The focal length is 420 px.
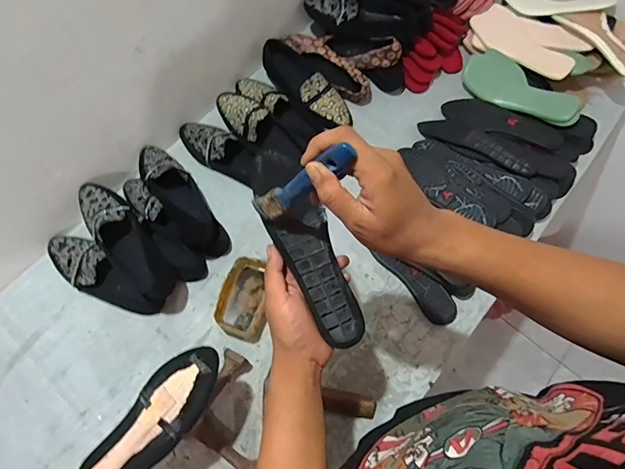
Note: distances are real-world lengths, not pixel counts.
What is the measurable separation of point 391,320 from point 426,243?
1.381ft

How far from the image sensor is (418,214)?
1.199 feet

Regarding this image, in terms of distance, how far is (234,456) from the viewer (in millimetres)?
660

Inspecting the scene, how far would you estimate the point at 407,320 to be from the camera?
29.86 inches

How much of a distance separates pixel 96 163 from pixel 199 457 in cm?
53.7

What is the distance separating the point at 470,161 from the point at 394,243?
56.0 cm

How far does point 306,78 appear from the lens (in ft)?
2.939

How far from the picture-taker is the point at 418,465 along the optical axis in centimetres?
35.3

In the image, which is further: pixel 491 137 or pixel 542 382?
pixel 542 382

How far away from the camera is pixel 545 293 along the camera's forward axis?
377 mm

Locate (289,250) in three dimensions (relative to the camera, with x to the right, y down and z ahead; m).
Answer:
(-0.025, 0.017, 0.468)

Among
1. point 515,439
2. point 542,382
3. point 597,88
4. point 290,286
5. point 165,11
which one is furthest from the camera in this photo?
point 542,382

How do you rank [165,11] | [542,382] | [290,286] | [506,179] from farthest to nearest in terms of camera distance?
[542,382]
[506,179]
[165,11]
[290,286]

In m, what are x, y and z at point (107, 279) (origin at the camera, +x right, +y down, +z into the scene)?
(-0.363, 0.080, 0.744)

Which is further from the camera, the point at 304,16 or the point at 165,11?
the point at 304,16

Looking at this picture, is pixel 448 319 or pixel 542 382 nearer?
pixel 448 319

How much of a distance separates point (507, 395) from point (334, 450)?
1.179ft

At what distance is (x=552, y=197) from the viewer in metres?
0.815

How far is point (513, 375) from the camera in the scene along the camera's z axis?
1.380m

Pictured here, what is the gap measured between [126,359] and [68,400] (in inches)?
4.34

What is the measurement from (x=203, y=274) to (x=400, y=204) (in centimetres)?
51.9

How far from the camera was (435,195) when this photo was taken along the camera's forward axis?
826mm

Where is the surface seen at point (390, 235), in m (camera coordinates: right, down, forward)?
(0.067, 0.001, 0.363)
